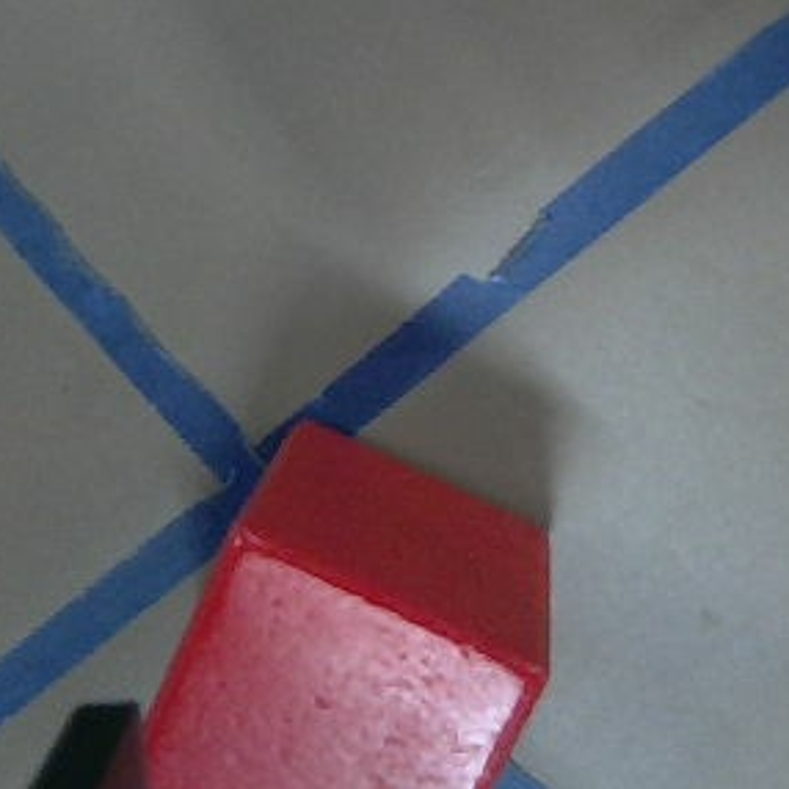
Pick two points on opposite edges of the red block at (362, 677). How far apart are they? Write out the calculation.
True size ≈ 4.8 cm
Edges: (202, 602), (512, 747)
Size in pixels = √((512 - 202)² + (747 - 602)²) = 342 px
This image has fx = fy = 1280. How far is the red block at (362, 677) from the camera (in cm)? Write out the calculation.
Distance = focal length × true size / size in pixels = 1280 × 4.8 / 342 = 18.0 cm
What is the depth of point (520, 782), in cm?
23.5
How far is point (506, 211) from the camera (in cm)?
21.5
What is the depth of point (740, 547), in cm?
22.2
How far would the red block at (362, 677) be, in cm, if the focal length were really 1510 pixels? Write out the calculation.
Distance = focal length × true size / size in pixels = 1510 × 4.8 / 342 = 21.2 cm
